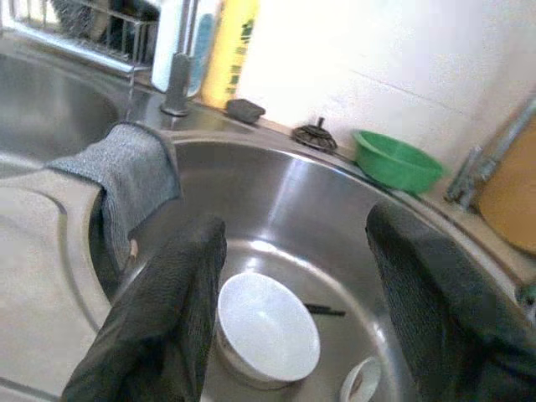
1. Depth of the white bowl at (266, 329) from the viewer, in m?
About 0.399 metres.
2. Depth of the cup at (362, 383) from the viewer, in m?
About 0.379 metres.
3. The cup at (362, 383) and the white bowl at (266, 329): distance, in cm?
Looks like 12.1 centimetres.
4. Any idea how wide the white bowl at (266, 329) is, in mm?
It measures about 137 millimetres.
